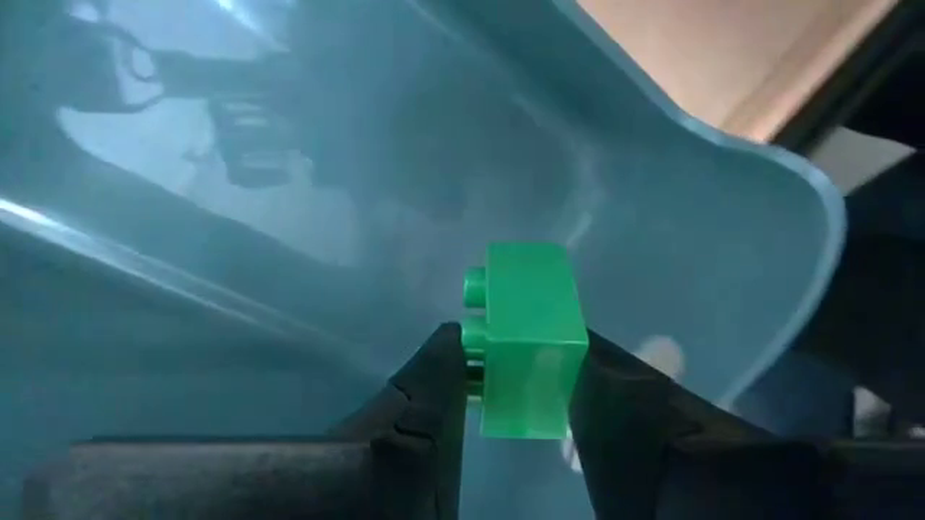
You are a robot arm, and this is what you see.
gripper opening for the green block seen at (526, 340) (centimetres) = 2.3
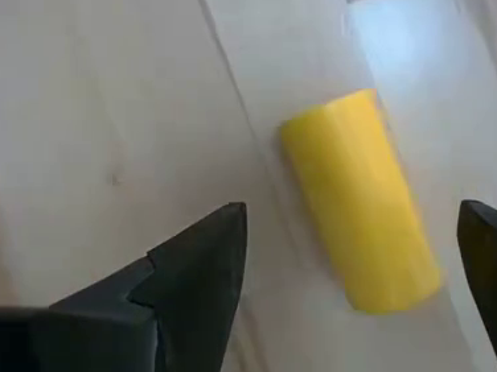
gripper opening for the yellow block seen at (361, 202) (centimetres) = 3.1
